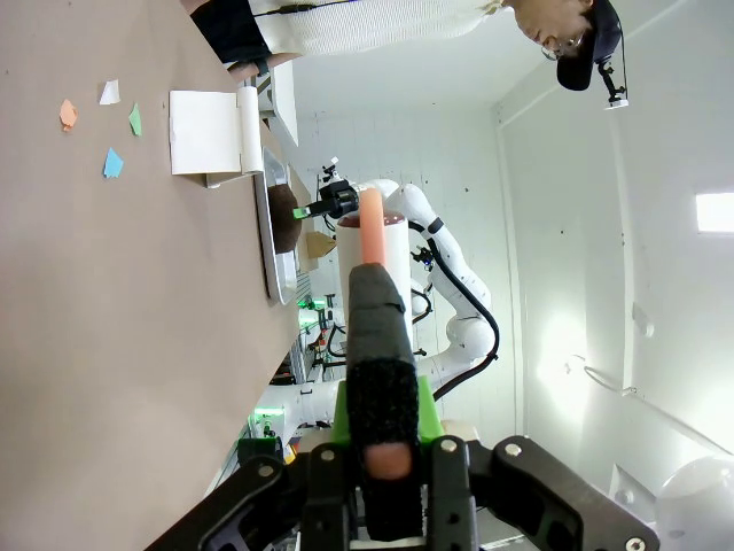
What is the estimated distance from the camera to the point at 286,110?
1.510 m

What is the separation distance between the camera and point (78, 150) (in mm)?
237

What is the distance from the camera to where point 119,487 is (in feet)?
0.816

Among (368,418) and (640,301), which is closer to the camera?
(368,418)

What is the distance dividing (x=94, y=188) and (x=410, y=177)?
427.7 cm

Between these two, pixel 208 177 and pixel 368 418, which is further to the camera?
pixel 208 177

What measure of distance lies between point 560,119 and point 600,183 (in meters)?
0.739

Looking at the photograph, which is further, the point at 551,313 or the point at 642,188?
the point at 551,313

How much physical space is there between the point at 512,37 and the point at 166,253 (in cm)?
322.0

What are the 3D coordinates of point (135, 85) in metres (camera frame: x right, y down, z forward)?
(-0.232, -0.205, 0.319)

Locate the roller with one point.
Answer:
[398, 253]

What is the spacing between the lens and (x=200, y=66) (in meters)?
0.499

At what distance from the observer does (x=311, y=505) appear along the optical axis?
0.285 ft

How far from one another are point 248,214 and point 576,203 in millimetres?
2775

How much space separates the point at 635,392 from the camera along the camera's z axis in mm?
2249

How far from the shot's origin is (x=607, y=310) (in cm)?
256.5

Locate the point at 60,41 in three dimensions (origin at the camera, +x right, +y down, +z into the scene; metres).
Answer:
(-0.223, -0.181, 0.190)

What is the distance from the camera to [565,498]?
3.16 inches
